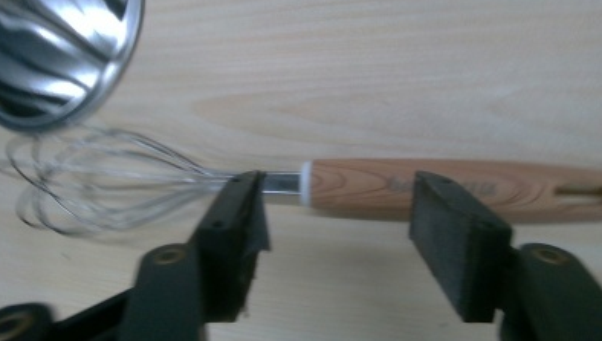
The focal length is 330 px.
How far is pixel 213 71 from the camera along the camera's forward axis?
17.9 centimetres

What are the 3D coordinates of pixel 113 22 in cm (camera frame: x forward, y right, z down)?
(19.6, -11.0, -8.7)

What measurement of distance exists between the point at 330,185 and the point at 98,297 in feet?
0.512

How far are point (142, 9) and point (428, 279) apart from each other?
21.0cm

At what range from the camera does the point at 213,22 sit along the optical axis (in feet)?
0.593

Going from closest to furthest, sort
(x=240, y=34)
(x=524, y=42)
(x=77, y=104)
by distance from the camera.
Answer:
1. (x=524, y=42)
2. (x=240, y=34)
3. (x=77, y=104)

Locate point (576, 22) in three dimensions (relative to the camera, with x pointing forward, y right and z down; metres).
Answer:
(0.131, 0.111, -0.060)

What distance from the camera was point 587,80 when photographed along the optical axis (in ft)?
0.423

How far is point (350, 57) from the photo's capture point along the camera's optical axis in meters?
0.158

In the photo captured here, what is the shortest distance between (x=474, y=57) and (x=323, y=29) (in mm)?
70

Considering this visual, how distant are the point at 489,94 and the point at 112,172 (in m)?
0.200

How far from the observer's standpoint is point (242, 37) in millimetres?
175

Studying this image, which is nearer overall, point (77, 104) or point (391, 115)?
point (391, 115)

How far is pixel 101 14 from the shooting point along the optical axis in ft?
0.650

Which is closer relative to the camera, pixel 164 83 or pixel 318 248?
pixel 318 248

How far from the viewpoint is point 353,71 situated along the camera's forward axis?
0.514 ft

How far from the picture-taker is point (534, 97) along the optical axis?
134 millimetres
